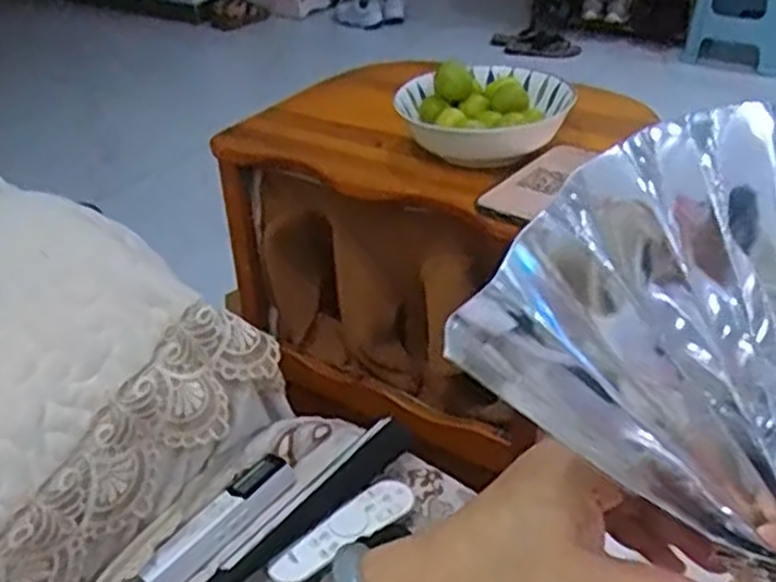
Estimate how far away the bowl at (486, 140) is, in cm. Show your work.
Edges: (393, 100), (576, 100)
Actual size ~ 19.1 cm
Apparent size = 576 - 393 = 183 px
Focal length ~ 800 px
Distance from the camera = focal length * actual size / apparent size = 800 * 19.1 / 183 = 83.5 cm
